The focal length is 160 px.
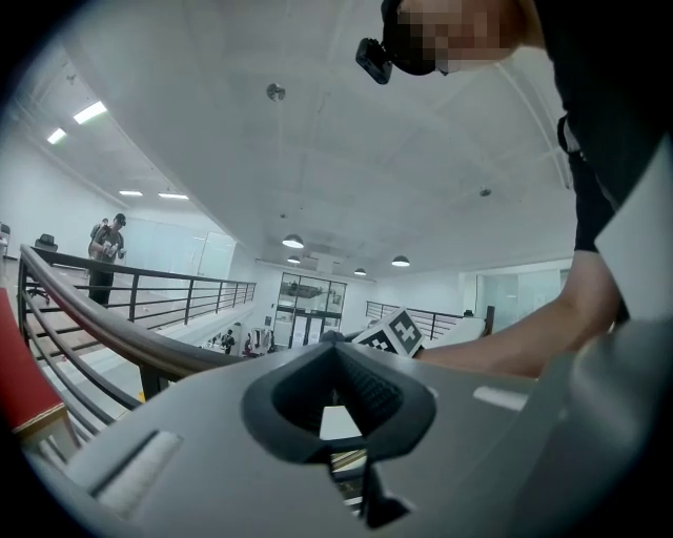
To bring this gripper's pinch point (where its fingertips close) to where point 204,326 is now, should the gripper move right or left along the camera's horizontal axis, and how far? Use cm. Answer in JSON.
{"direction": "left", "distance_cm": 236.3}

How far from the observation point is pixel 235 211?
2.929 m

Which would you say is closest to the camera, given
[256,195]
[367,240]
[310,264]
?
[256,195]

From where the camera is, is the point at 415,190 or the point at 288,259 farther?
the point at 288,259

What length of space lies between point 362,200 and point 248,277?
16.698 feet

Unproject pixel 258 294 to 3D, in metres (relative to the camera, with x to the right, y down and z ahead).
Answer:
(-3.419, 1.022, 6.580)

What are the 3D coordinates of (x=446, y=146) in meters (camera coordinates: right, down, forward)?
(1.611, -1.831, 1.694)

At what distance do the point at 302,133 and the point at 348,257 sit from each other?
524.3 cm

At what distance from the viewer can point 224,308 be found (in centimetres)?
378.0

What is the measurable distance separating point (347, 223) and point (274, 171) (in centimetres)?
237.1

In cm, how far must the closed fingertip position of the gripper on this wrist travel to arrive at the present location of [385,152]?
292.0

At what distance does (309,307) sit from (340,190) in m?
5.749

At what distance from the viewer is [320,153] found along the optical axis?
7.767ft

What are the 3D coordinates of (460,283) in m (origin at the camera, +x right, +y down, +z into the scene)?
(3.470, 0.324, 3.803)

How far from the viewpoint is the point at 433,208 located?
3128 millimetres

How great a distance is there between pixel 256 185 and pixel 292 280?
4782 millimetres

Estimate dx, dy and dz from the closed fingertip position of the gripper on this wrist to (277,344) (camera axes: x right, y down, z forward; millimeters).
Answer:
(-2756, 3348, 6733)

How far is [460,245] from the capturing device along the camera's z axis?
3.400 m

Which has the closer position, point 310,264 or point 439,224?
point 439,224

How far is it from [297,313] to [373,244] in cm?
475.2

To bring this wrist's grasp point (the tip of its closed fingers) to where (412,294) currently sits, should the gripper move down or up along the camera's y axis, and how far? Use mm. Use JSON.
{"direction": "down", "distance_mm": 783}

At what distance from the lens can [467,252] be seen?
3251mm

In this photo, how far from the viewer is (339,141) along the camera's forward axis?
81.80 inches

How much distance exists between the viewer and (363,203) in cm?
354.7

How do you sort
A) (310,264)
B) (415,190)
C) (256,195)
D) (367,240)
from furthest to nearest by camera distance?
1. (310,264)
2. (367,240)
3. (256,195)
4. (415,190)

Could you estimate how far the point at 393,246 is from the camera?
17.675 feet

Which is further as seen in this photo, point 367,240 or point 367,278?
point 367,278
